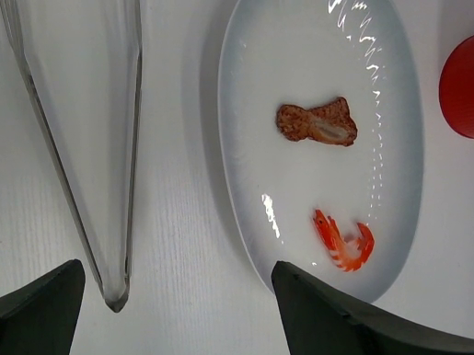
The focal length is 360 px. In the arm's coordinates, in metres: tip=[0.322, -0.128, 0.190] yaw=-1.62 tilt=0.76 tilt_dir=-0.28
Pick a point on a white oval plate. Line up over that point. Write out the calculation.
White oval plate: pixel (301, 52)
Going straight down, the gripper lands at: (141, 220)
Gap right in the image: about 0.143 m
Gap up in the image: about 0.152 m
Image right, in the arm's axes = (cos(yaw), sin(yaw)) = (cos(-1.62), sin(-1.62)) = (-0.049, -0.999)
Image up, in the arm's axes = (-sin(yaw), cos(yaw)) = (0.999, -0.049)
Move = gap right * image right + gap up * image up = 0.143 * (-0.049, -0.999) + 0.152 * (0.999, -0.049) = (0.145, -0.150) m
New position = tip + move = (0.322, -0.128) + (0.145, -0.150) = (0.467, -0.278) m
Distance to move = sqrt(0.145^2 + (-0.150)^2) = 0.209 m
Lined up already (within 0.02 m)? 0.209 >= 0.02, so no
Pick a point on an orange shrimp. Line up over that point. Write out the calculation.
Orange shrimp: pixel (351, 253)
Going straight down, the gripper lands at: (141, 220)
Gap right in the image: about 0.204 m
Gap up in the image: about -0.033 m
Image right, in the arm's axes = (cos(yaw), sin(yaw)) = (cos(-1.62), sin(-1.62)) = (-0.049, -0.999)
Image up, in the arm's axes = (-sin(yaw), cos(yaw)) = (0.999, -0.049)
Move = gap right * image right + gap up * image up = 0.204 * (-0.049, -0.999) + (-0.033) * (0.999, -0.049) = (-0.043, -0.202) m
New position = tip + move = (0.322, -0.128) + (-0.043, -0.202) = (0.279, -0.330) m
Distance to move = sqrt((-0.043)^2 + (-0.202)^2) = 0.207 m
Lined up already (within 0.02 m)? 0.207 >= 0.02, so no
